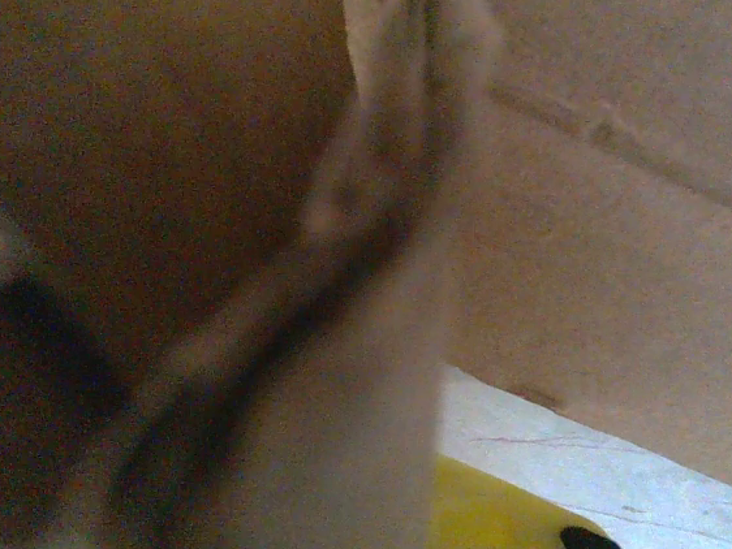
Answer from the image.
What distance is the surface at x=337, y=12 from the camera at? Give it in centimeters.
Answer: I'd estimate 7.0 cm.
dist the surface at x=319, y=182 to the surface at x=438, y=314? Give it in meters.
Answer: Approximately 0.031 m.
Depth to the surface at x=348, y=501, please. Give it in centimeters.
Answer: Its depth is about 7.3 cm.
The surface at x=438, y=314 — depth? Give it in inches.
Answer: The surface at x=438, y=314 sits about 3.6 in away.
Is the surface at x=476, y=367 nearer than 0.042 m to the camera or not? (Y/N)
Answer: N
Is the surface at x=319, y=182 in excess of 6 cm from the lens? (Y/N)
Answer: Y
